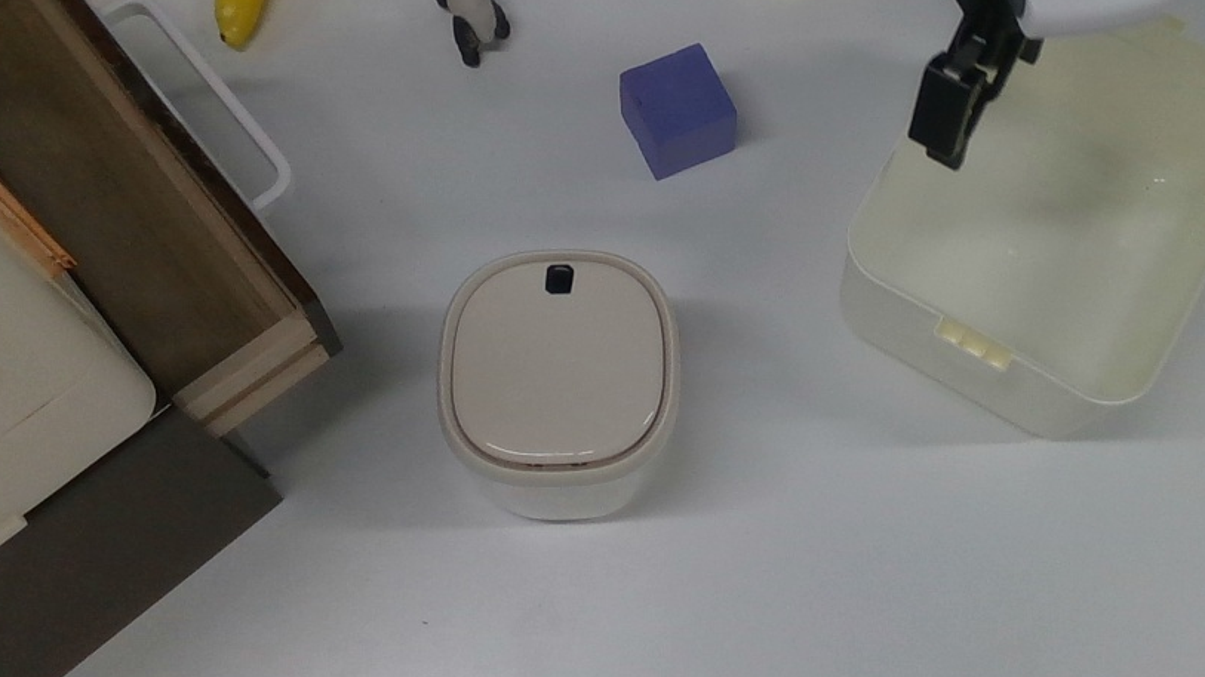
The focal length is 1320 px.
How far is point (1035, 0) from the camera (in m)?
0.57
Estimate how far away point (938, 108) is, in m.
0.69
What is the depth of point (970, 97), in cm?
67.3
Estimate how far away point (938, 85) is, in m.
0.68
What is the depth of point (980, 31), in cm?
67.4
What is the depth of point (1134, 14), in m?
0.58
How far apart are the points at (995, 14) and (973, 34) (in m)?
0.02
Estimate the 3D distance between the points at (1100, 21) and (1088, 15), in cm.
0.7
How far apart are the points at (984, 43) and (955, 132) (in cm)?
4.8
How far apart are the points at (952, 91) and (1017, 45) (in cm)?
5.0
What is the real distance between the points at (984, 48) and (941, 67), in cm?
2.9
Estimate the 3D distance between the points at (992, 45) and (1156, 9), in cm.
10.9
